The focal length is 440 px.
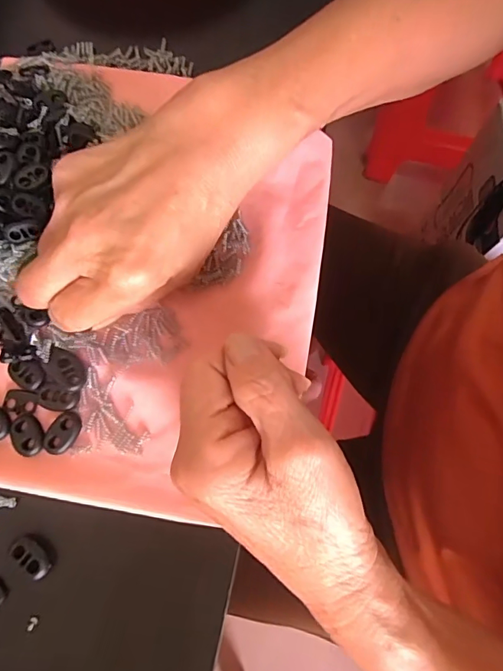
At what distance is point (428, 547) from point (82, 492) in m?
0.232

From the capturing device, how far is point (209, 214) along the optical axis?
0.210 metres

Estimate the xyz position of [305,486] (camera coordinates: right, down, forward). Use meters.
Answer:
(0.021, 0.052, 0.170)

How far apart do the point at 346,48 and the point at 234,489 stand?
20.6 cm

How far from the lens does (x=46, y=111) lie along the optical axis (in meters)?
0.277

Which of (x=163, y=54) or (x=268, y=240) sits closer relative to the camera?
(x=268, y=240)

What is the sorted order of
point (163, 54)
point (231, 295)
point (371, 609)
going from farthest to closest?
1. point (163, 54)
2. point (231, 295)
3. point (371, 609)

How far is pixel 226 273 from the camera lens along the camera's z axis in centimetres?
26.1

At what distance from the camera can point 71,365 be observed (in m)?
0.246

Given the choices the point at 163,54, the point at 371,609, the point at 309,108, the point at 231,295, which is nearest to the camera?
the point at 371,609

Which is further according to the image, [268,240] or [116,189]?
[268,240]

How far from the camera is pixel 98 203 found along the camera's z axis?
19.6 centimetres

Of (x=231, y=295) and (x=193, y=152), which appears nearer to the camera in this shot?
(x=193, y=152)

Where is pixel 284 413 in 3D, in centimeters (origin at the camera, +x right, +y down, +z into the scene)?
(1.4, 2.6, 17.3)

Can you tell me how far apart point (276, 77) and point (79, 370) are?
7.17 inches

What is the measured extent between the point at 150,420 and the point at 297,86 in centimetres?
18.8

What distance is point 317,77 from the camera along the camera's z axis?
0.652 feet

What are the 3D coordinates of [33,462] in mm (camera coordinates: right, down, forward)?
(-109, 60, 243)

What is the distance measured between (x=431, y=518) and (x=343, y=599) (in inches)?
6.67

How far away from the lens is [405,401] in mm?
370

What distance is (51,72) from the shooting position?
0.940 feet

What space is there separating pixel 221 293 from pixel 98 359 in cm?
7.7

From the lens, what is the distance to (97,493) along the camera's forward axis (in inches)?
9.44
